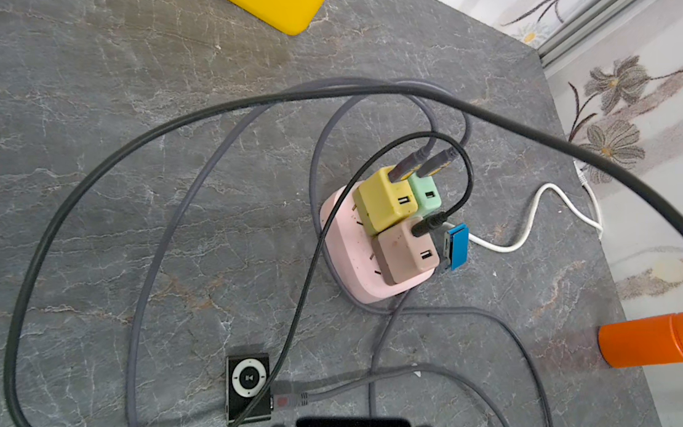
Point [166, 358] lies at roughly 26.7 cm from the camera.
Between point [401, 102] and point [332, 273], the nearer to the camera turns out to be point [332, 273].
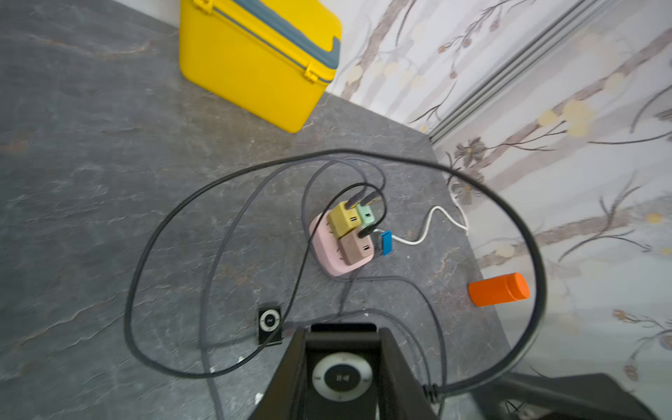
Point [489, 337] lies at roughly 53.6 cm from the camera.
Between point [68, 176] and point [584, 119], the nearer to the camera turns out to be point [68, 176].
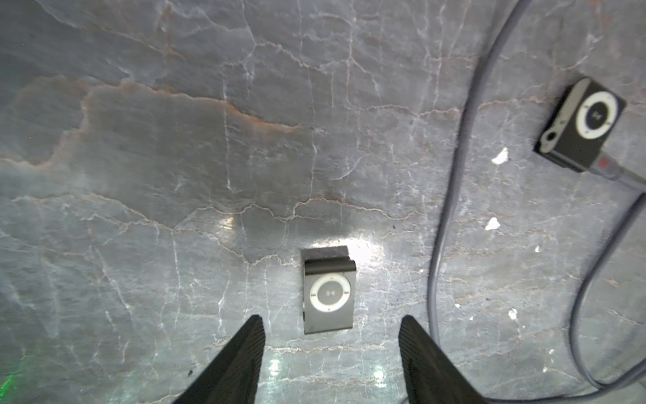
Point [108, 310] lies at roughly 11.0 cm from the camera.
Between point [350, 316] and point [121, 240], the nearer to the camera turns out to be point [121, 240].
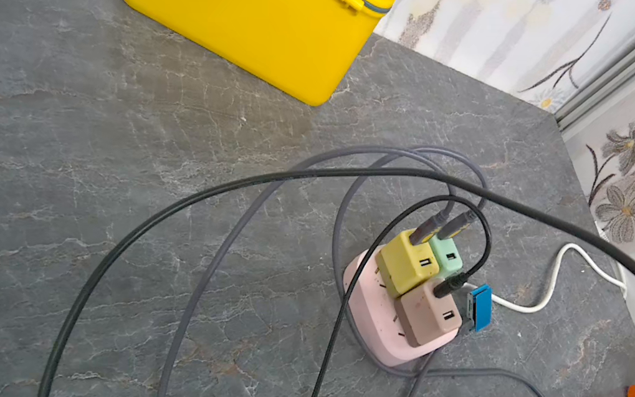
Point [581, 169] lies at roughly 77.6 cm from the camera.
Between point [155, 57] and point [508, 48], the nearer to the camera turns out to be point [155, 57].
